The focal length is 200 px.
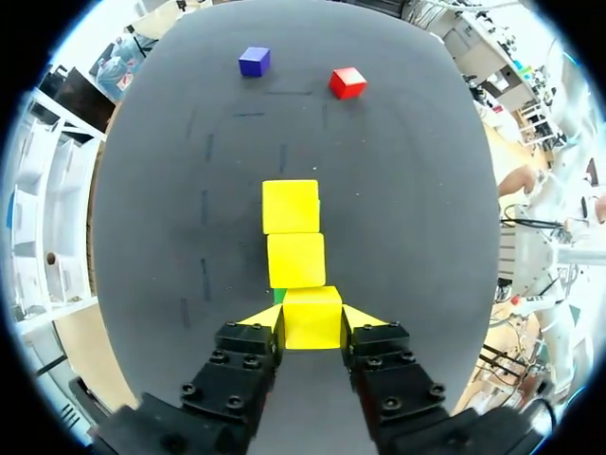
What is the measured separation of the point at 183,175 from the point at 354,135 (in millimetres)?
201

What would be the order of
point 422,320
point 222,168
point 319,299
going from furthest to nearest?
point 422,320 → point 222,168 → point 319,299

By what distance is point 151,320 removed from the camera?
170 mm

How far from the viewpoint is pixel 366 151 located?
0.209 m

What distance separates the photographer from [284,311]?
0.321 feet

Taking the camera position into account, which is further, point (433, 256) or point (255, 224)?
point (433, 256)

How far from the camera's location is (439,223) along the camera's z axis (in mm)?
220

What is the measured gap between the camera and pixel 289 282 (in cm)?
10.7

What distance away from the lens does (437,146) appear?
22.6 centimetres

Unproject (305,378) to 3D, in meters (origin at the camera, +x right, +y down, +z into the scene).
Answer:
(-0.008, 0.178, 0.194)

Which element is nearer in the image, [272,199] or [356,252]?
[272,199]

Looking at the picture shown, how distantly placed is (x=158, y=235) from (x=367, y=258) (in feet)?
0.774

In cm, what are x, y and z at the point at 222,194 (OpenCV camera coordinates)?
(-9.1, -3.8, 18.8)

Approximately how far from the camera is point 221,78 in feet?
0.618

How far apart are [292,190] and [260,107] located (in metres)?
0.157

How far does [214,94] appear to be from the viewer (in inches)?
7.37

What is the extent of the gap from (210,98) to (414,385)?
12.11 inches

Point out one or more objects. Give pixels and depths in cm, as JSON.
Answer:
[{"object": "yellow cube", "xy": [312, 318], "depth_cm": 9.8}]
